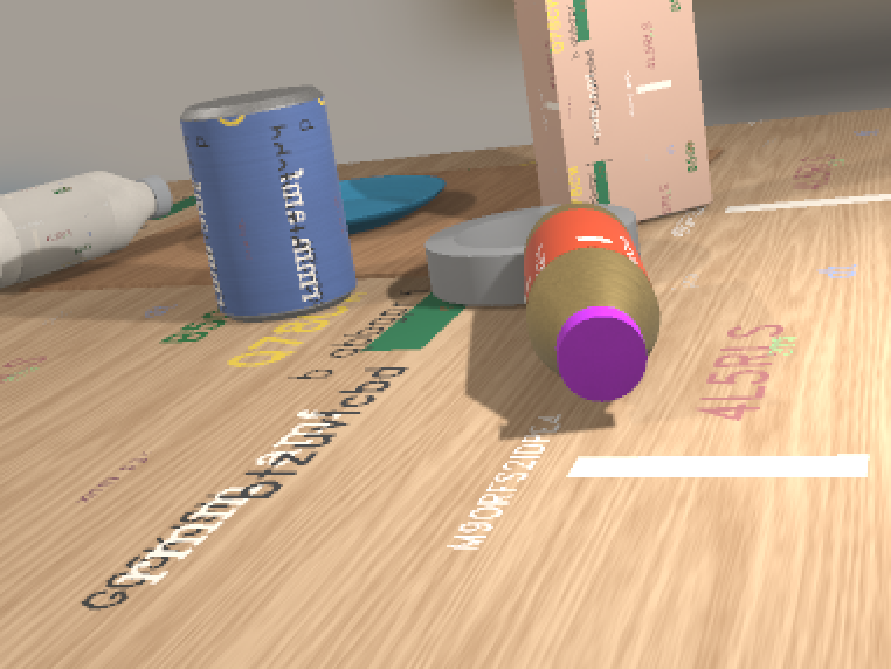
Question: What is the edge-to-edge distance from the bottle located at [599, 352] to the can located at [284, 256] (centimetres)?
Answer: 11.7 cm

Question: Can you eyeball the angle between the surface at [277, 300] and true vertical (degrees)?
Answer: 1°

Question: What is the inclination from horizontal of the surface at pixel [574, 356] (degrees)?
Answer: 90°

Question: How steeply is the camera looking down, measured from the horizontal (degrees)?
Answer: 16°

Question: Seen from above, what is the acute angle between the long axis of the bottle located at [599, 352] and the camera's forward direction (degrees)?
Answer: 5°

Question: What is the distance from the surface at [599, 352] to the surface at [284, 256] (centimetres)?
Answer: 24.6 cm

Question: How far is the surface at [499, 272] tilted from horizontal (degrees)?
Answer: 90°

